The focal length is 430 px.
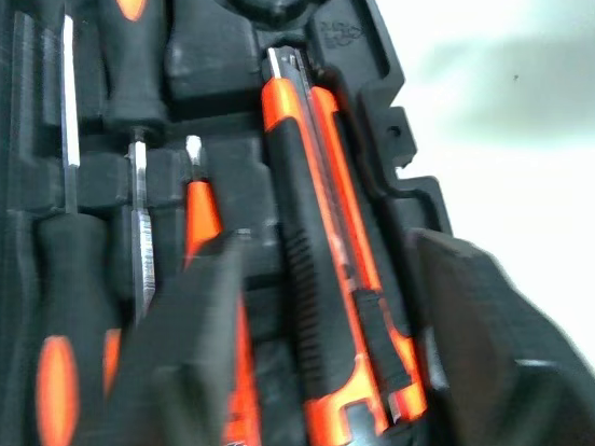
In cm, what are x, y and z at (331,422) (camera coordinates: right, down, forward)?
(0.9, 5.5, 11.7)

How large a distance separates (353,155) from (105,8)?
10.9cm

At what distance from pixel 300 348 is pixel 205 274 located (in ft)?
0.190

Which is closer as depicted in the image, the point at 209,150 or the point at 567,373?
the point at 567,373

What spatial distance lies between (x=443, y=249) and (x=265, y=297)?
0.209 feet

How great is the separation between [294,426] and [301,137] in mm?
90

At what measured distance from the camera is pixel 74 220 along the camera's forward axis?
0.133 metres

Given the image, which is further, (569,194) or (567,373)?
(569,194)

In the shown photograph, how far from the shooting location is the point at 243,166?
0.461ft

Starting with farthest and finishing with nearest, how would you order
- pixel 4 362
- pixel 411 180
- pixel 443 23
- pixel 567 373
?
pixel 443 23, pixel 411 180, pixel 4 362, pixel 567 373

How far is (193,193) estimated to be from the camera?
0.462 feet

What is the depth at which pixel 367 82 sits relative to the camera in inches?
6.04

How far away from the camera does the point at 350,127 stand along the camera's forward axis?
0.153m

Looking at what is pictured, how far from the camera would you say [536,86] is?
0.173 meters

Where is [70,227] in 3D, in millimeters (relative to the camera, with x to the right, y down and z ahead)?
(-71, 2, 132)

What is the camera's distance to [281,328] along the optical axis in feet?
0.429

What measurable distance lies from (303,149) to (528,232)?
0.289 ft

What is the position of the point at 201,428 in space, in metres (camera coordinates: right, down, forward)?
(-0.015, 0.033, 0.067)

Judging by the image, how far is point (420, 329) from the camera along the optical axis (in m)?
0.134

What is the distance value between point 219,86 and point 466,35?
107mm

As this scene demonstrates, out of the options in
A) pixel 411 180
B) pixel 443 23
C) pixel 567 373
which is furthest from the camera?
pixel 443 23

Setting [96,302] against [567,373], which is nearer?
[567,373]

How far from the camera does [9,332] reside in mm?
118
